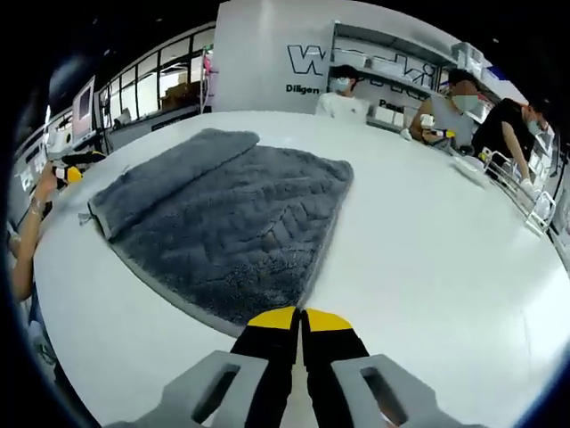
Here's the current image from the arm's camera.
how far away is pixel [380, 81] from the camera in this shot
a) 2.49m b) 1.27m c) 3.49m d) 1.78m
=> d
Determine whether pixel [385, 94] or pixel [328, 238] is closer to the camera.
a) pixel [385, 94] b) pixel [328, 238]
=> b
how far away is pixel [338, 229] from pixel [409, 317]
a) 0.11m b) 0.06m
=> a
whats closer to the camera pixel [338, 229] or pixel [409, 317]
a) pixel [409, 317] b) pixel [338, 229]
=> a
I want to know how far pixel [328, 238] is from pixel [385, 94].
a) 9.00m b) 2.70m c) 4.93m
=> b
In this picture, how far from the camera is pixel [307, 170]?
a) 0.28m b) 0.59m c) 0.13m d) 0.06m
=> a
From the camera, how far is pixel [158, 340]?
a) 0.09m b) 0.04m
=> a
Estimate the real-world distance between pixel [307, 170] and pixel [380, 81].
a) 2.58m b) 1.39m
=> a
